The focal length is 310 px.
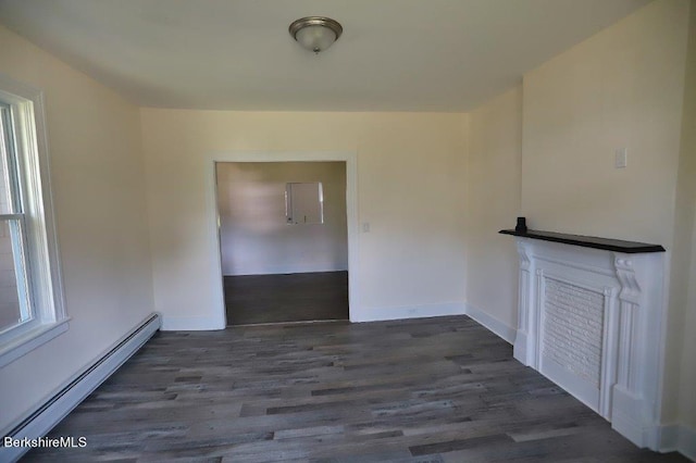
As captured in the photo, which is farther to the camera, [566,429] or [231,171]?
[231,171]

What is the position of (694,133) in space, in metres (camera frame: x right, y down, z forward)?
(1.75, -0.50, 1.58)

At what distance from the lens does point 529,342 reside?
268 centimetres

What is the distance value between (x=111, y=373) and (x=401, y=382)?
95.8 inches

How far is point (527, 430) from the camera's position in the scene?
1954 millimetres

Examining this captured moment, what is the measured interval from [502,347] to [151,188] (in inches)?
158

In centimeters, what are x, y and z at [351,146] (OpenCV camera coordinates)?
(4, -99, 364)

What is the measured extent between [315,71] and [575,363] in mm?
2913

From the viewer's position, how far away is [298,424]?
2.05 meters

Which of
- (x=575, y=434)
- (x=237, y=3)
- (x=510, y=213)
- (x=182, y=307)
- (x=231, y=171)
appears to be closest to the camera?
(x=237, y=3)

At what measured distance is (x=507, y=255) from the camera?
10.4 feet

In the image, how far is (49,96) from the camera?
2.14m

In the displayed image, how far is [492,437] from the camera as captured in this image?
191cm

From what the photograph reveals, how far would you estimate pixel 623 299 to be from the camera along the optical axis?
1.87 m

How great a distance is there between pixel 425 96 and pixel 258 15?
1872 mm

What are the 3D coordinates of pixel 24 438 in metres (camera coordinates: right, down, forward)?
(-1.87, 1.20, 1.82)

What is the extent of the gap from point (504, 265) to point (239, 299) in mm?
3765

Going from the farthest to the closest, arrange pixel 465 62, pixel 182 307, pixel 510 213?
pixel 182 307
pixel 510 213
pixel 465 62

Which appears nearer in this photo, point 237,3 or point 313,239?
point 237,3

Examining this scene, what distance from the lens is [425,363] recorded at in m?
2.79

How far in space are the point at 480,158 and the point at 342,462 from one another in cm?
318

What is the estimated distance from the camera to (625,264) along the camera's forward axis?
1.79 m

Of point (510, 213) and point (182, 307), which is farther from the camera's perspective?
point (182, 307)
